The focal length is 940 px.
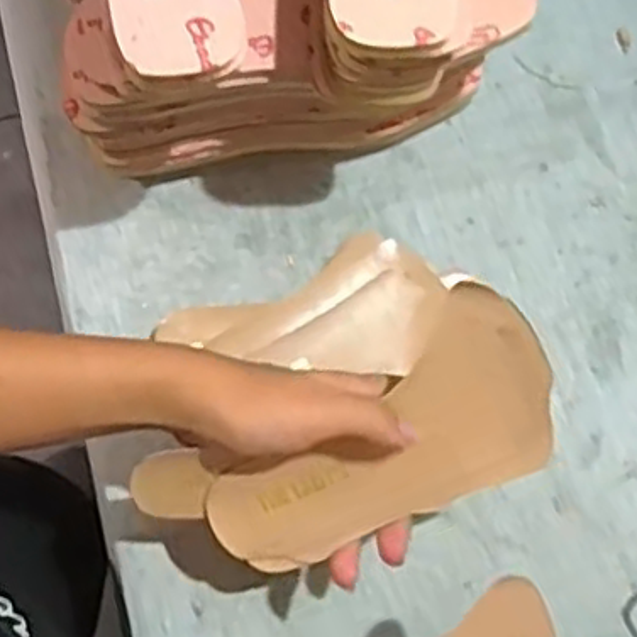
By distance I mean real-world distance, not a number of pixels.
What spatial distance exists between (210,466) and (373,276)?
159 millimetres

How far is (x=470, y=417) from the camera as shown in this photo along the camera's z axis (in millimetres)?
448

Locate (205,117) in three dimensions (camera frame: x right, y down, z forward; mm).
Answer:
(-61, -110, 507)

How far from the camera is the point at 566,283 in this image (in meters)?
0.601

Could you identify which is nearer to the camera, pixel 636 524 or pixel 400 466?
pixel 400 466

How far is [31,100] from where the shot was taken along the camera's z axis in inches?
22.58

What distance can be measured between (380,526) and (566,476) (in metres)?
0.151

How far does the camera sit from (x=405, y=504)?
456 millimetres

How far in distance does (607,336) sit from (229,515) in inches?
10.41

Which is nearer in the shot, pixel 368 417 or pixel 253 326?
pixel 368 417

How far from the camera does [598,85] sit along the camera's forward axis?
636 mm

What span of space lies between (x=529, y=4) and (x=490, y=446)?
9.09 inches

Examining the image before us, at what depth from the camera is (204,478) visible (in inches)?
17.86

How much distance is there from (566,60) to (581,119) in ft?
0.138

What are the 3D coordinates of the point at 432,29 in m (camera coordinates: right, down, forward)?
(0.051, -0.128, 0.419)

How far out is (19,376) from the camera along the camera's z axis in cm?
38.7

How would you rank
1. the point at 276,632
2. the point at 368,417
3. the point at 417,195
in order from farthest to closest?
the point at 417,195, the point at 276,632, the point at 368,417

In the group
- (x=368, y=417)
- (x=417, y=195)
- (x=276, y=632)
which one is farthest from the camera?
(x=417, y=195)

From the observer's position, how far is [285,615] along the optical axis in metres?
0.520

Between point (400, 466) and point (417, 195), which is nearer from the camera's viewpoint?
point (400, 466)

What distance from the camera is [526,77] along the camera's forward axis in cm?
62.8

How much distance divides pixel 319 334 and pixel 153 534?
5.54 inches

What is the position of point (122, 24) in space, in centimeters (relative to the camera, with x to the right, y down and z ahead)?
(-8.5, -12.8, 39.4)
